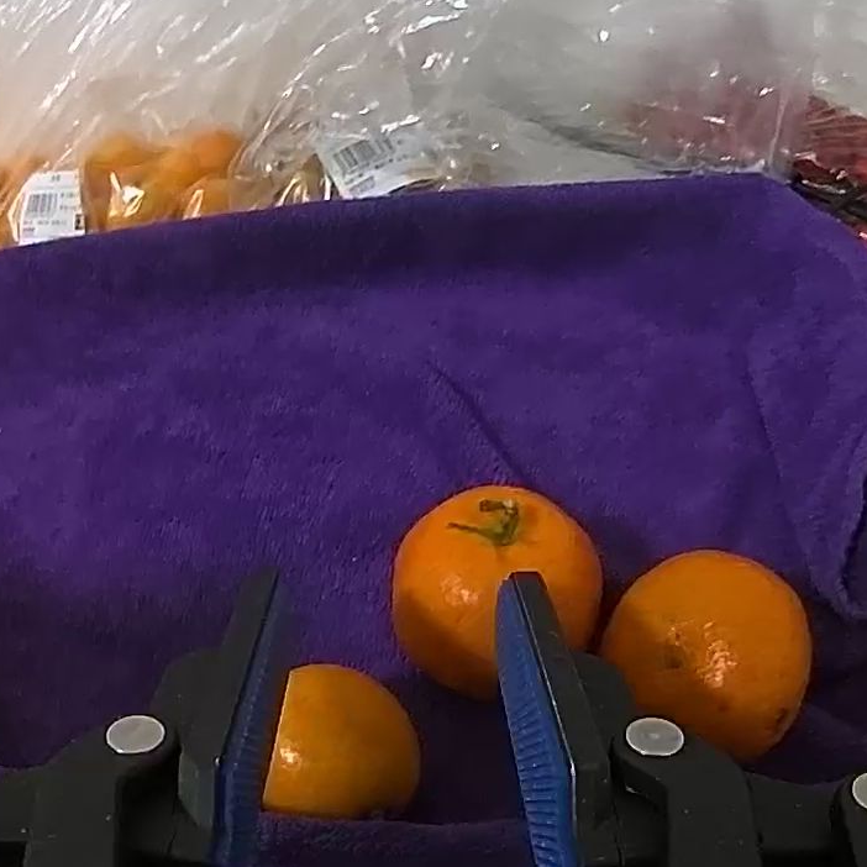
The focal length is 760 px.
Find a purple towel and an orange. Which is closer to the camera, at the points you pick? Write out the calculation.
Purple towel: pixel (94, 430), depth ≈ 23.6 cm
Orange: pixel (451, 563), depth ≈ 13.9 cm
Comparison: 13.9 < 23.6
Answer: orange
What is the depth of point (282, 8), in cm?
29.8
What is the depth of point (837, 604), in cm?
13.5
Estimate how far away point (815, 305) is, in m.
0.194
